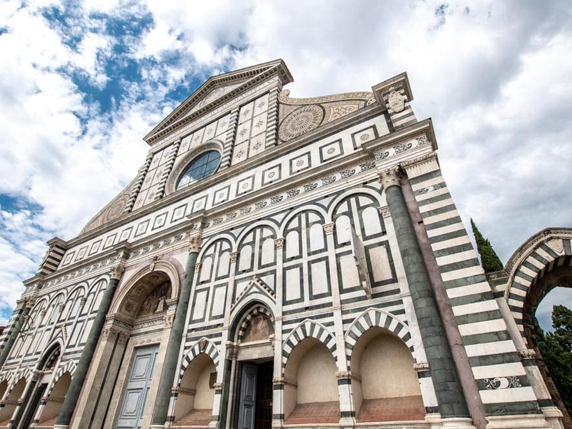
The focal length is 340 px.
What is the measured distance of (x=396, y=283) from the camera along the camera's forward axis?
7359 mm

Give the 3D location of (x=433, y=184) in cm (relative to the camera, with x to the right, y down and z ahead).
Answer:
(347, -71, 805)

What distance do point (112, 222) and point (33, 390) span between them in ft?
24.2

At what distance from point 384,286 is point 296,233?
305 cm

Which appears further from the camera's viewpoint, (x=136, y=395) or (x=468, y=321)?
(x=136, y=395)

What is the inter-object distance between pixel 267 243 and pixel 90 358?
25.7 feet

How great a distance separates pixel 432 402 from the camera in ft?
19.5

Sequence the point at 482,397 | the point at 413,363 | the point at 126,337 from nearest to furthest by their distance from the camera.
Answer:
the point at 482,397, the point at 413,363, the point at 126,337

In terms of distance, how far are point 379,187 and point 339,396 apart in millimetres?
4993

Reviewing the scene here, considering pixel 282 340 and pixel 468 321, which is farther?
pixel 282 340

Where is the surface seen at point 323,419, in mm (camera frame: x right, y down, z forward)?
(751, 4171, 6968)

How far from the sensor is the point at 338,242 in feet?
28.7

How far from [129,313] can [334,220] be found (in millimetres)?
9316

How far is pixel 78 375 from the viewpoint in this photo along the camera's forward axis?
11438 millimetres

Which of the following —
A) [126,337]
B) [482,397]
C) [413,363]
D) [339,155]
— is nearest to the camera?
[482,397]

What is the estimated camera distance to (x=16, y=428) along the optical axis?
12079 mm

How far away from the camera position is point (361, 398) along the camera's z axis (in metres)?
7.05

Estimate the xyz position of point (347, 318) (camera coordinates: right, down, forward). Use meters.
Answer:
(1.36, 2.29, 7.55)

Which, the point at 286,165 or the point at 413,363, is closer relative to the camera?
the point at 413,363

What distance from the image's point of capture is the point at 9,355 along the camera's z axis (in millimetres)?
15377

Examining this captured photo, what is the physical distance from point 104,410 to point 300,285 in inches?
328

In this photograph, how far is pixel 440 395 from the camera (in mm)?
5862

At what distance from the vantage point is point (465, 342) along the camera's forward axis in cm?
614
